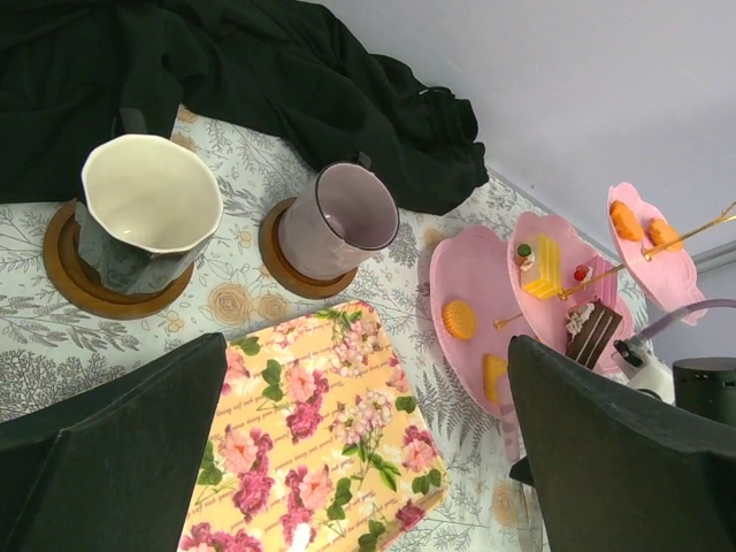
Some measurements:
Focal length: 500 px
Input: Tell me if pixel (x=227, y=434) is farther away than pixel (x=50, y=401). (yes/no)
Output: yes
Input: Quick one: depth of pixel (x=625, y=475)?
Output: about 81 millimeters
Input: Tell me how far into the scene pixel (x=303, y=342) sits, measured from the camera.
Output: about 463 millimeters
Input: Which one is more distant from the lens: pixel (x=41, y=466) or pixel (x=290, y=374)?
Output: pixel (x=290, y=374)
